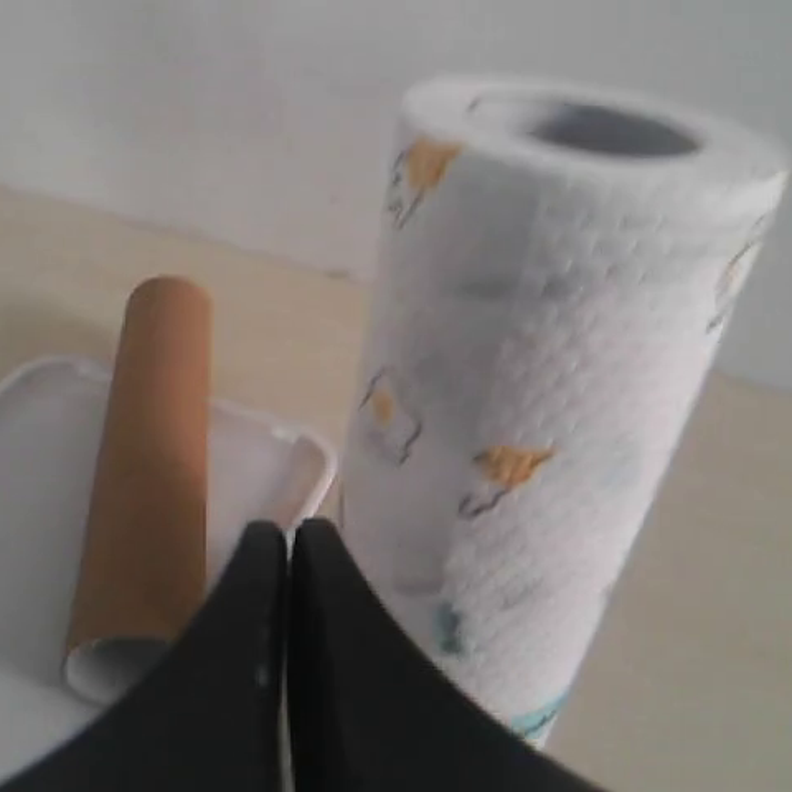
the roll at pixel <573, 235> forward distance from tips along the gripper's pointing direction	4.8 cm.
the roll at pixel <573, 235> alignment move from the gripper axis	5.2 cm to the right, 4.1 cm up.
